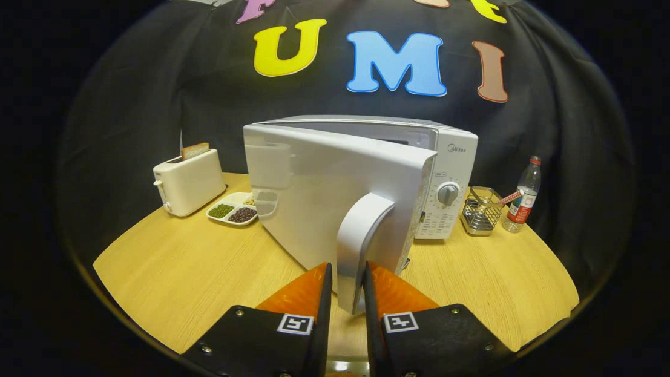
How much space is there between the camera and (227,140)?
2.438 ft

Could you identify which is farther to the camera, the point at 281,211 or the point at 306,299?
the point at 281,211

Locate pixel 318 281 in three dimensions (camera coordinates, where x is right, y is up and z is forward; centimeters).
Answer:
(-1.1, -6.7, 11.3)

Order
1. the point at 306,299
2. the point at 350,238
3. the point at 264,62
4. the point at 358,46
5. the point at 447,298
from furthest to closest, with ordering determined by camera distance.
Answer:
the point at 264,62 → the point at 358,46 → the point at 447,298 → the point at 350,238 → the point at 306,299

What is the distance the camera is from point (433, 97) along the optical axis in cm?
54.0

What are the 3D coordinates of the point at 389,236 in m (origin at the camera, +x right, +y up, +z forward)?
(0.038, -0.039, 0.131)

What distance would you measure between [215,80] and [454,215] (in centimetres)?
102.2

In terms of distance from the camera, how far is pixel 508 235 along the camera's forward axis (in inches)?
12.43

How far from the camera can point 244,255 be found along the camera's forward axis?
0.334m

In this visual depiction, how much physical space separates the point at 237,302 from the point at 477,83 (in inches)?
36.16

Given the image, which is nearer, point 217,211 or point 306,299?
point 306,299

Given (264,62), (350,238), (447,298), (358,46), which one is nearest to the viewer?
(350,238)

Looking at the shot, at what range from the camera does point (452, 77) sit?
0.483 metres

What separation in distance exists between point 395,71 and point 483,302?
0.743 m

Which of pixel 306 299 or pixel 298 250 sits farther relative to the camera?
pixel 298 250

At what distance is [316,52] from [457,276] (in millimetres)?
842

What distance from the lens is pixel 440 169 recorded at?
0.902 ft

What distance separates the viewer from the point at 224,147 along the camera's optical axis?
0.757m

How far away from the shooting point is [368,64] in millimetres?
547

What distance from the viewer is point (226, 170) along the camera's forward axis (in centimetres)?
80.1

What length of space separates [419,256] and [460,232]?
136 millimetres

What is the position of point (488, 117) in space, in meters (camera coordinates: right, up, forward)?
(0.535, 0.287, 0.497)

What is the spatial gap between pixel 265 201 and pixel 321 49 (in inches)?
25.61
